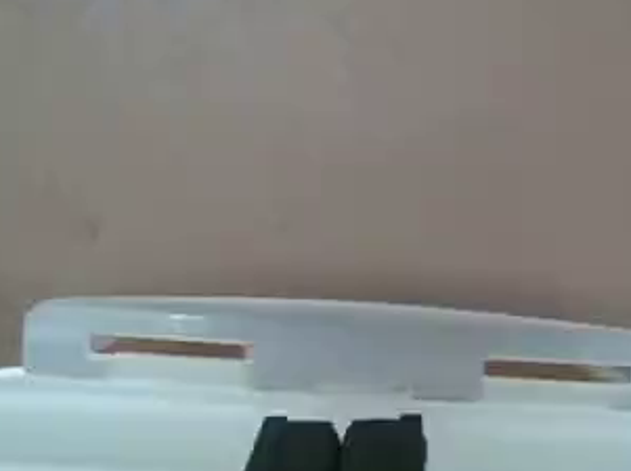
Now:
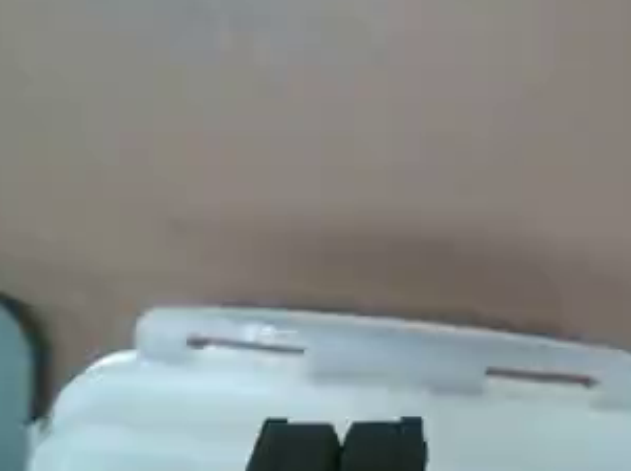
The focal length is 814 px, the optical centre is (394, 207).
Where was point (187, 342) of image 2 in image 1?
[92, 347]
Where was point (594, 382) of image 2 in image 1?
[626, 376]
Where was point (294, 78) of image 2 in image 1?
[229, 44]
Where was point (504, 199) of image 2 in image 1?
[483, 183]
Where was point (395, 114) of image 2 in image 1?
[350, 84]
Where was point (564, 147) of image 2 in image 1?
[551, 120]
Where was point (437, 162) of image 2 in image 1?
[402, 140]
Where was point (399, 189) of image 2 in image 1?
[358, 174]
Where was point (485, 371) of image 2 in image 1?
[484, 367]
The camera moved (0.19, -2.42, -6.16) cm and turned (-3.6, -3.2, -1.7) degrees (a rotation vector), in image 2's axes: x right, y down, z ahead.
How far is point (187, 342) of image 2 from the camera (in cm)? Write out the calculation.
Match in image 1: (92, 347)
Lens distortion: small
Corrected for the turn = (92, 347) rotated by (3.6, 3.2, 1.7) degrees = (142, 285)
Disparity in y = 285 − 342 = -57 px
Pixels from centre = 285 − 207 = 78 px
Depth = (focal length × move down − pixels from centre × move ahead) ÷ disparity = (814 × (-2.42) − 78 × (-6.16)) ÷ (-57) = (-1969.88 − (-480.48)) ÷ (-57) = -1489.4 ÷ (-57) = 26.1 cm
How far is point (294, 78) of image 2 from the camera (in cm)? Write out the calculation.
Match in image 1: (229, 44)
Lens distortion: small
Corrected for the turn = (229, 44) rotated by (3.6, 3.2, 1.7) degrees = (279, -12)
Disparity in y = -12 − 78 = -90 px
Pixels from centre = -12 − 207 = -219 px
Depth = (focal length × move down − pixels from centre × move ahead) ÷ disparity = (814 × (-2.42) − (-219) × (-6.16)) ÷ (-90) = (-1969.88 − 1349.04) ÷ (-90) = -3318.92 ÷ (-90) = 36.9 cm
